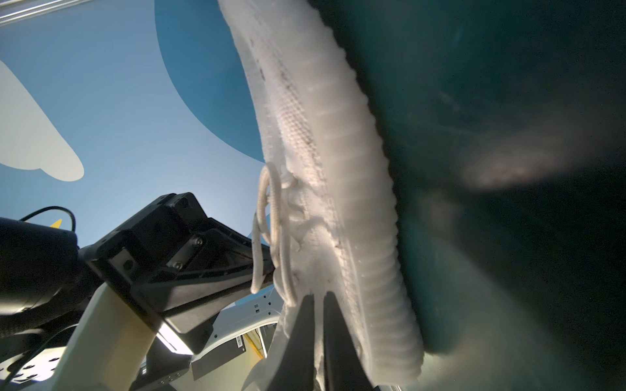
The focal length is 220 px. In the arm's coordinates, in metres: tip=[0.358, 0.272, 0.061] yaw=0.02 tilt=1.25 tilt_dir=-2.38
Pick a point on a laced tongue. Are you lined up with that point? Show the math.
Laced tongue: at (277, 237)
Going straight down, the gripper lands at: (371, 273)
Gap right in the picture ≈ -0.034 m
Gap up in the picture ≈ -0.013 m (measured in the arm's xy plane; from this camera angle, the point appears above the landing spot)
Picture right, in the arm's axes = (cos(yaw), sin(yaw)) = (cos(0.02), sin(0.02)) = (1.000, 0.020)
Picture up, in the arm's axes = (-sin(yaw), cos(yaw)) = (-0.020, 1.000)
Move = gap right × picture right + gap up × picture up = -0.034 × (1.000, 0.020) + (-0.013) × (-0.020, 1.000) = (-0.034, -0.014) m
Target = tip + move = (0.358, 0.272) + (-0.034, -0.014) = (0.324, 0.258) m
Length of the move = √((-0.034)² + (-0.014)²) = 0.037 m
Lined up (within 0.02 m)? 0.037 ≥ 0.02, so no
